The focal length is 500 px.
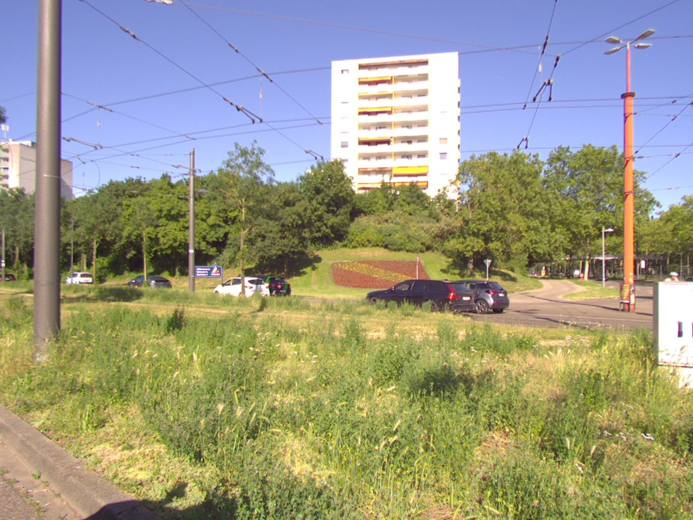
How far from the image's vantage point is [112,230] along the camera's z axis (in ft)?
124

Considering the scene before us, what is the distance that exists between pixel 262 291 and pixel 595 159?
58.4 m

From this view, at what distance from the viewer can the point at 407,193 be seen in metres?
64.9

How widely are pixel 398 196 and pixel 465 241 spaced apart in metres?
20.7

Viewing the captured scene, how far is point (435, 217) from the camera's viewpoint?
58415mm

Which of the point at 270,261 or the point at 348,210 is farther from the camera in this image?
the point at 348,210

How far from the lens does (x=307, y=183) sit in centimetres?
5267

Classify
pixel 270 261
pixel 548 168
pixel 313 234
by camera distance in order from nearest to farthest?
pixel 270 261
pixel 313 234
pixel 548 168

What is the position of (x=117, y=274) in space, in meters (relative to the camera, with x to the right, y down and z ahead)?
(-29.86, 1.83, 66.18)

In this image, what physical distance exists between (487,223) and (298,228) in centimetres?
1701

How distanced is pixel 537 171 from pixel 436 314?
61692 millimetres

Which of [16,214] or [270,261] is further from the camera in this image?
[16,214]

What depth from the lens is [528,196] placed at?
7160 cm

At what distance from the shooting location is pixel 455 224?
160 feet

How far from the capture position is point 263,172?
24.4 meters

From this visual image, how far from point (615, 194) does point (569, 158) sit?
9.68m

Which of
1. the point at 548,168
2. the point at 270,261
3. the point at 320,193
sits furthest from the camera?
the point at 548,168

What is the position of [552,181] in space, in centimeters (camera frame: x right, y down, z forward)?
(2999, -1113, 7232)

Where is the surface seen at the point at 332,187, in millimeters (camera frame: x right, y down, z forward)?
(-1399, -7430, 52567)

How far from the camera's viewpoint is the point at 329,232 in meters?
54.5

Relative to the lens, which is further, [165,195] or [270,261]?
[165,195]

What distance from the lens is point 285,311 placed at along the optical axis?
19.3 m

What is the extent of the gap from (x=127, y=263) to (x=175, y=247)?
1692cm
